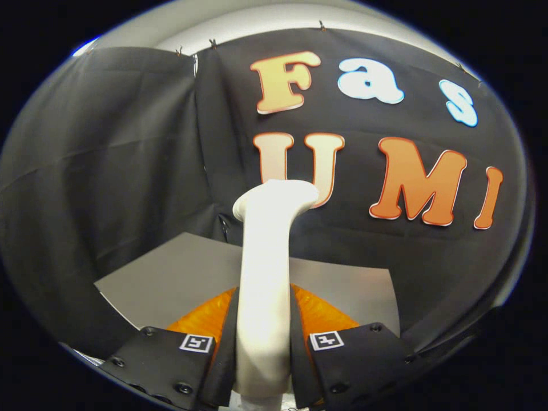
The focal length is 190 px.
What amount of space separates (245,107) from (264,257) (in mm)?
740

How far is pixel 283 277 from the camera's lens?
11.9 cm

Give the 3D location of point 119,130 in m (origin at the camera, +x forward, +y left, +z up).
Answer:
(0.412, 0.511, 0.300)

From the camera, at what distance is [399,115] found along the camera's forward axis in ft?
1.539

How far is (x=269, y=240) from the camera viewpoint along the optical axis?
135mm

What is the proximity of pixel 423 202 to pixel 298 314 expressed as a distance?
712 mm

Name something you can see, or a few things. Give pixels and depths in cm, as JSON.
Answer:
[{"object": "white garment steamer", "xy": [265, 274], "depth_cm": 11.7}, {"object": "orange garment", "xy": [318, 317], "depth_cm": 8.9}, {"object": "grey table", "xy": [178, 274], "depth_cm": 31.3}]

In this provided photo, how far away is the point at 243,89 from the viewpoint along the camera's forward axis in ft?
2.053

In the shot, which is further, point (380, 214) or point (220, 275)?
point (380, 214)

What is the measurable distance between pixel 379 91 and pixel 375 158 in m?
0.298

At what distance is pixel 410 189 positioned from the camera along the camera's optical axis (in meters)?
0.544

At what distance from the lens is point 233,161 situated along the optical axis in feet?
2.489

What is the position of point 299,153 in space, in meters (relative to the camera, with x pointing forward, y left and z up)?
(0.657, -0.094, 0.220)

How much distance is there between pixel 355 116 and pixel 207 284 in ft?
2.304

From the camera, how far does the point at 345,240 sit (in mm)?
723

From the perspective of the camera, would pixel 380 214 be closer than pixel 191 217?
Yes

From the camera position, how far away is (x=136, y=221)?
52.1 centimetres

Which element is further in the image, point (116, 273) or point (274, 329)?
point (116, 273)
